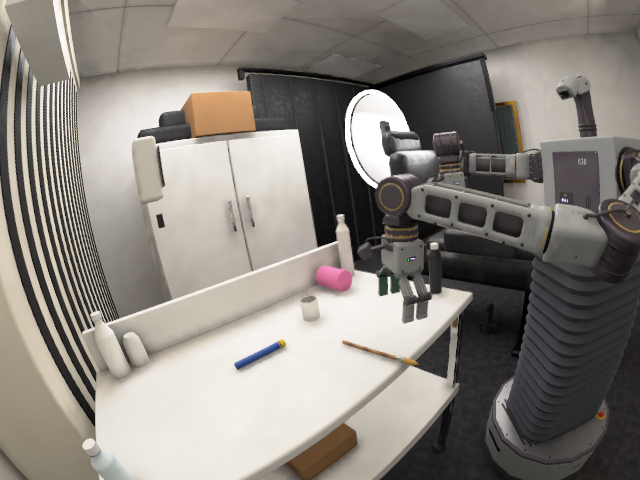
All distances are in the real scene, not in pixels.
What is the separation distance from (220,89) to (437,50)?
2948mm

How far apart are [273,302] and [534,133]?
12.890 feet

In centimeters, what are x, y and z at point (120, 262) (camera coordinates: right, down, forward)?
(-203.2, 22.9, 238.3)

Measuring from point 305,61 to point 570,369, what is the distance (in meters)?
3.98

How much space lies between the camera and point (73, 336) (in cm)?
68.8

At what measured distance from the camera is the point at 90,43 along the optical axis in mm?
1414

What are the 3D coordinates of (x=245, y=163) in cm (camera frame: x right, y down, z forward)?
(-63.8, -65.5, 230.7)

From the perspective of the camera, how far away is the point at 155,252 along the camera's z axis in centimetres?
191.0

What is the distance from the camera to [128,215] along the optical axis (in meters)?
2.41

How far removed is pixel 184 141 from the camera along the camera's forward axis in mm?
1972

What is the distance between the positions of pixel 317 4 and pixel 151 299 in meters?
3.33

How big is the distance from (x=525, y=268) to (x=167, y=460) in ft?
5.78

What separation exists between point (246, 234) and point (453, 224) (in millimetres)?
2129

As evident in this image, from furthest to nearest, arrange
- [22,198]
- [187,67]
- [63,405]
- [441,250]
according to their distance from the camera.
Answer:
[187,67]
[441,250]
[22,198]
[63,405]

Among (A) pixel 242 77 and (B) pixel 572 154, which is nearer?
(B) pixel 572 154

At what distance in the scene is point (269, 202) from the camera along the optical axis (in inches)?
98.00

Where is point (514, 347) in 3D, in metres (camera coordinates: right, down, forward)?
(1.305, 0.721, 1.493)

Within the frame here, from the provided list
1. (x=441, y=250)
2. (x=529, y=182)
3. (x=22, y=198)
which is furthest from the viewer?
(x=529, y=182)

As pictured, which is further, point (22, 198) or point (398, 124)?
point (398, 124)

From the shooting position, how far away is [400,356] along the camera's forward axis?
583 millimetres

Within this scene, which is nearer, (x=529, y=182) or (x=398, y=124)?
(x=398, y=124)

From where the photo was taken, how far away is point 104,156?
2.18m

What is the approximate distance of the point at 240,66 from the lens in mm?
3002
